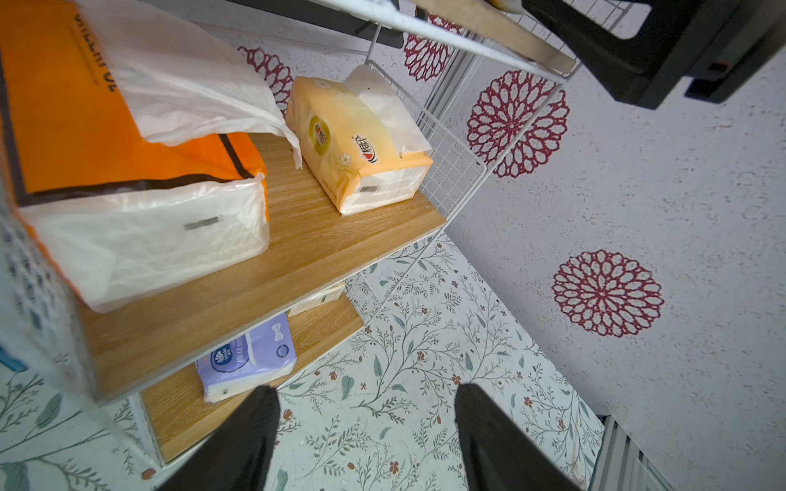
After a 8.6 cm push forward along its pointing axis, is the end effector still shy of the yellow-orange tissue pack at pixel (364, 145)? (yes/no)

Yes.

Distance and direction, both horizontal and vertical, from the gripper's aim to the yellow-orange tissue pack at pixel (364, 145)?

Left 0.8 cm, up 5.3 cm.

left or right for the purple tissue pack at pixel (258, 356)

Left.

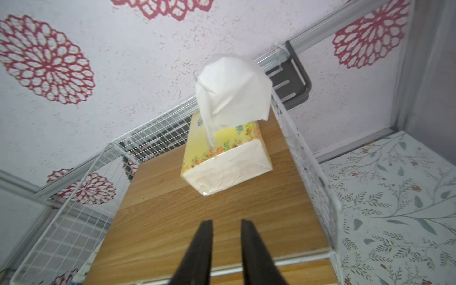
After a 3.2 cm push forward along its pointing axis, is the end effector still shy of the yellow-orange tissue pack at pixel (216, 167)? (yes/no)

Yes.

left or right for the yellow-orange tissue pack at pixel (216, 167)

Left.

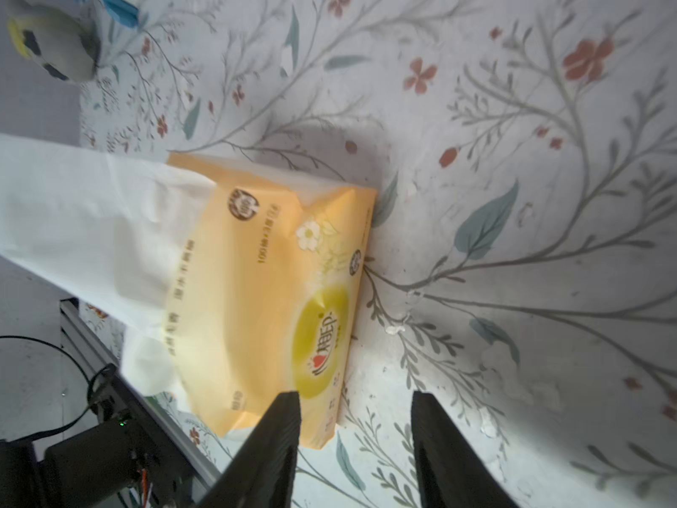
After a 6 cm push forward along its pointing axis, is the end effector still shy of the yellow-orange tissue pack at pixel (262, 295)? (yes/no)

No.

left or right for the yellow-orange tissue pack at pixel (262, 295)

Left.

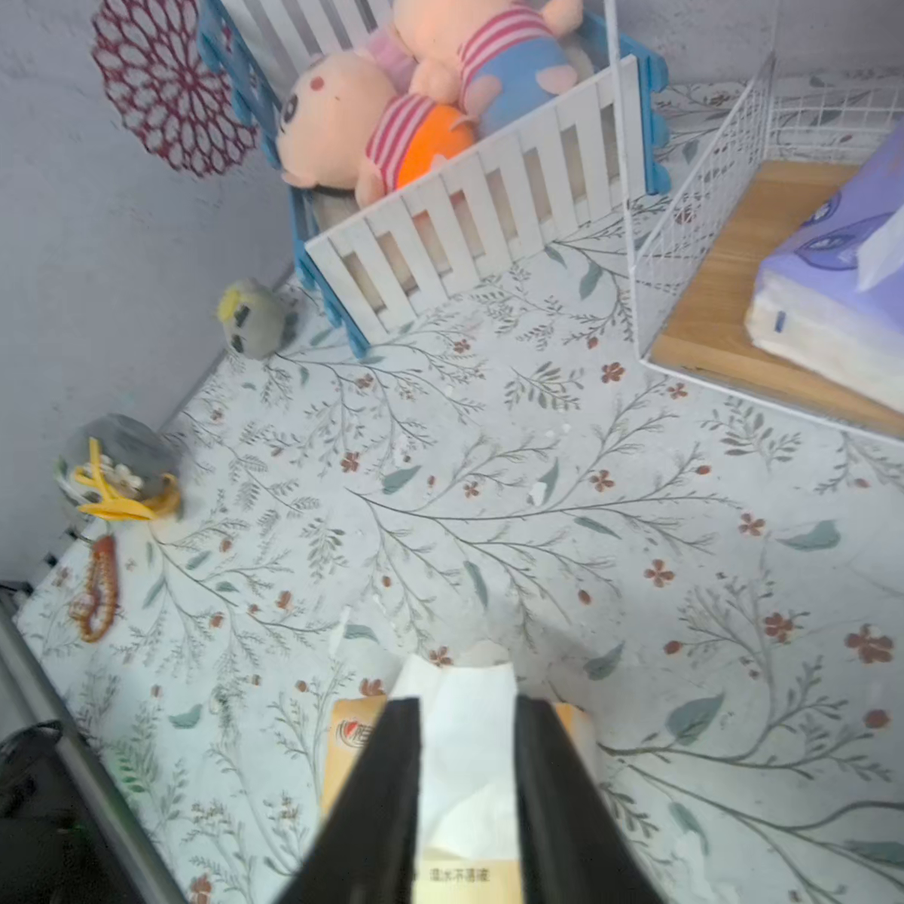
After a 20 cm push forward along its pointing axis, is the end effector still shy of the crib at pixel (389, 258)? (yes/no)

Yes.

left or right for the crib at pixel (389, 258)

Left.

